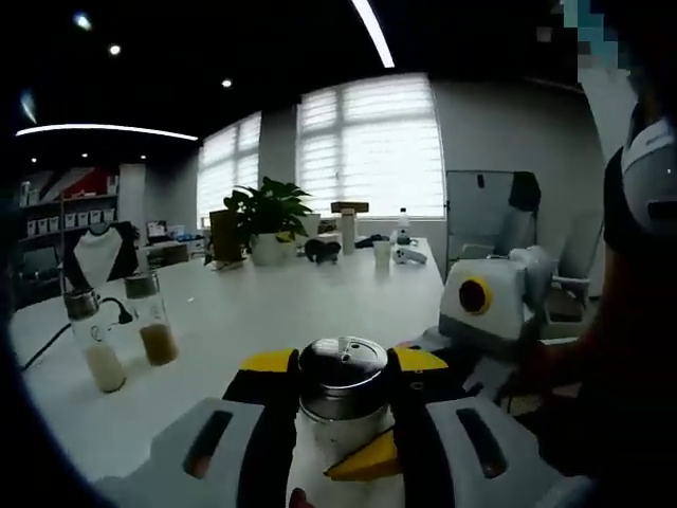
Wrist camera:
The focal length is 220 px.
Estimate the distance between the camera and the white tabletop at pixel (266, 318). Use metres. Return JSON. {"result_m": 0.4}
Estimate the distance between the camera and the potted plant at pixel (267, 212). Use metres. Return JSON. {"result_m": 0.9}
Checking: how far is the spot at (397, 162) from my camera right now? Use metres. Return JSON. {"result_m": 2.2}
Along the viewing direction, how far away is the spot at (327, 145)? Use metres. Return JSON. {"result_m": 2.4}
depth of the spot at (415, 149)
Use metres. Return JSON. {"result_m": 2.1}
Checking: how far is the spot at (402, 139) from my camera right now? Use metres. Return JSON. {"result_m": 2.1}
